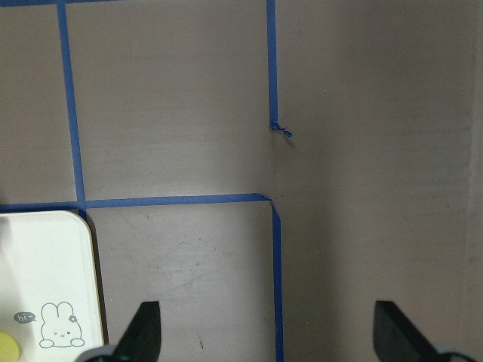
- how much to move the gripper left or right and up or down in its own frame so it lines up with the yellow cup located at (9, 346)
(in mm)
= 312 left, then 182 down
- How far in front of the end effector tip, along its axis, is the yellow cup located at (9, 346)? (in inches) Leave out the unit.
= 10.2
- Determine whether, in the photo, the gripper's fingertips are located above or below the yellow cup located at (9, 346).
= above
